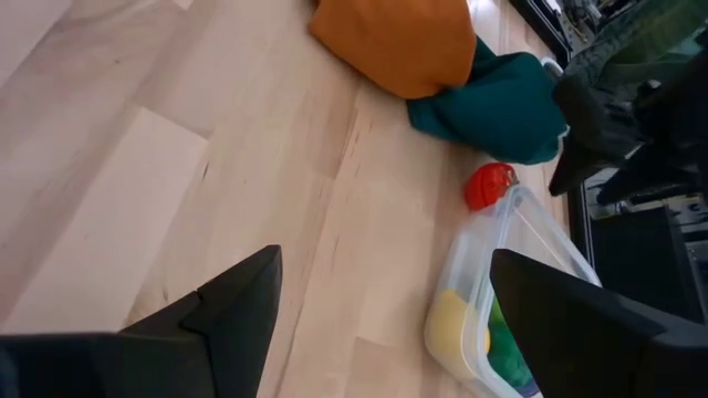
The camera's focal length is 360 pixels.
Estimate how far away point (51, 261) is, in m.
0.165
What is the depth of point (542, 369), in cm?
8.6
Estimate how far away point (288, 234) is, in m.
0.242
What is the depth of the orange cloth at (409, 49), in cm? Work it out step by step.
Physical size ≈ 12.1 cm
Edges: (330, 49), (475, 49)
Size in pixels = 475 − 330 = 145 px
Distance from the camera = focal length × physical size ÷ size in pixels = 360 × 12.1 ÷ 145 = 30.0 cm
